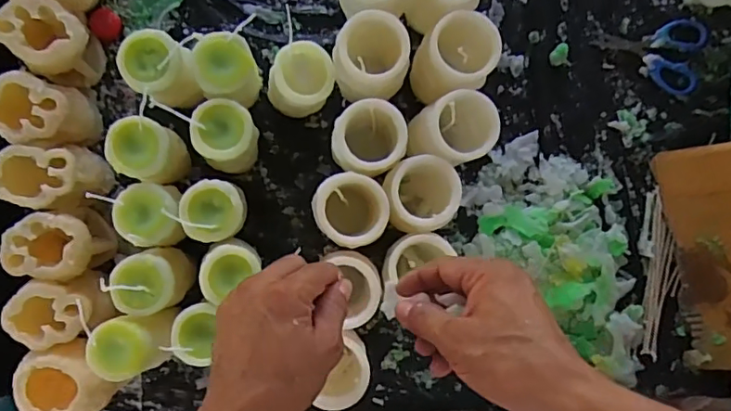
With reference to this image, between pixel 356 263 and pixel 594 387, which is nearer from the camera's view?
pixel 594 387

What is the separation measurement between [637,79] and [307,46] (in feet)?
1.178

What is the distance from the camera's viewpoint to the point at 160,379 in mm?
549

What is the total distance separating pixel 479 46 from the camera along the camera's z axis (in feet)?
1.541

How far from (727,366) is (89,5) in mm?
725

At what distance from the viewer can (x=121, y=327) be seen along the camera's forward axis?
444mm

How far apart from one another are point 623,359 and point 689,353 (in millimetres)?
70

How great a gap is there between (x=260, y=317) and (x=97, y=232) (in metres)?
0.282

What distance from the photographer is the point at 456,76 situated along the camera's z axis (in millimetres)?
474

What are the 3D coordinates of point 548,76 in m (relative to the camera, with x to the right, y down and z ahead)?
(0.192, -0.136, 0.582)

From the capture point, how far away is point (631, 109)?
0.587 meters

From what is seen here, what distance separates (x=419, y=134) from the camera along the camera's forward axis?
0.487 m

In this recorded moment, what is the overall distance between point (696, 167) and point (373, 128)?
332mm

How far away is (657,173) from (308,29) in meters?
0.394

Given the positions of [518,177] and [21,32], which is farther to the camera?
[518,177]

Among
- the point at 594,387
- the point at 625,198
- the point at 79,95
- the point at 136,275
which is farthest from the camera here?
the point at 625,198

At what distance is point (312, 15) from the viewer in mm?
576

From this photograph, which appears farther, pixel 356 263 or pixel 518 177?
pixel 518 177

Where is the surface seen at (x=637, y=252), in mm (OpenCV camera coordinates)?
(281, 49, 572)

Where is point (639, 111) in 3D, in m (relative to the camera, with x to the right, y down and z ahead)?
(0.289, -0.099, 0.586)

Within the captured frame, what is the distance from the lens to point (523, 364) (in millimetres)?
320

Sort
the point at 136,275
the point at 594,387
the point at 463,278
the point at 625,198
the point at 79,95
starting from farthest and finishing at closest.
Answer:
the point at 625,198
the point at 79,95
the point at 136,275
the point at 463,278
the point at 594,387

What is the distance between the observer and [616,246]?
22.30 inches
